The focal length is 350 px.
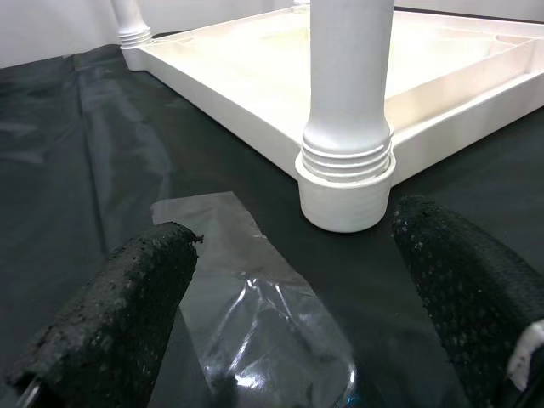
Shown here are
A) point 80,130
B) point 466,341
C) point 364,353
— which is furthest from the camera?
point 80,130

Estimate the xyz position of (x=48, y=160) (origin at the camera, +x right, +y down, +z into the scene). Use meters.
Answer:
(-0.193, -0.037, 0.292)

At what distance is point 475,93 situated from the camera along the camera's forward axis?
23.4cm

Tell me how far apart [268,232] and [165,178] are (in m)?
0.102

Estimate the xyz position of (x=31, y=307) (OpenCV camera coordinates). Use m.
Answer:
(-0.110, 0.047, 0.155)

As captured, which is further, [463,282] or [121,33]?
[121,33]

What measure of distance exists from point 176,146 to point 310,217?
15.6 centimetres

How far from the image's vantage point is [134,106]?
37.3 centimetres

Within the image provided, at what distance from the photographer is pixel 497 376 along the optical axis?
0.060 meters

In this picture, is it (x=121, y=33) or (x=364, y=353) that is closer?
(x=364, y=353)

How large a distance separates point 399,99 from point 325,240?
9.6 cm

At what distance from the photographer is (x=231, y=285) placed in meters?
0.148

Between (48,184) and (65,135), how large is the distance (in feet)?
0.329

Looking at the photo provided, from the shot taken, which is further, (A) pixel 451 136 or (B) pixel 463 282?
(A) pixel 451 136

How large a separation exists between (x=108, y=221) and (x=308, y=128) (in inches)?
5.22

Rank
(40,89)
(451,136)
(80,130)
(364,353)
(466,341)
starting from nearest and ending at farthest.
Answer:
(466,341), (364,353), (451,136), (80,130), (40,89)

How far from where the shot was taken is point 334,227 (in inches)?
6.59

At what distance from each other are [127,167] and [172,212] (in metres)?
0.084

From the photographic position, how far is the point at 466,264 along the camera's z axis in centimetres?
6.8

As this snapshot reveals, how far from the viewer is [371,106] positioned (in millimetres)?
140

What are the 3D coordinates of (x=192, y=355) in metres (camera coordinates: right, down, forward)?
(-0.030, 0.055, 0.124)

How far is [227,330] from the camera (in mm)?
130

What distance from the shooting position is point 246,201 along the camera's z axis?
0.665 feet
